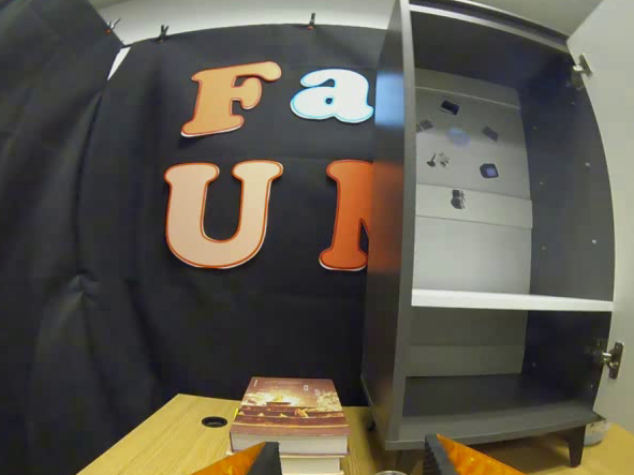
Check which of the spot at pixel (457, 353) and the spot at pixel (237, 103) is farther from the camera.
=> spot at pixel (237, 103)
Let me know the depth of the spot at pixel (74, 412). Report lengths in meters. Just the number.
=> 0.630
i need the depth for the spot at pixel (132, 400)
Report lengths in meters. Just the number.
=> 0.805
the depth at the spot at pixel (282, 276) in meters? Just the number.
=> 0.853
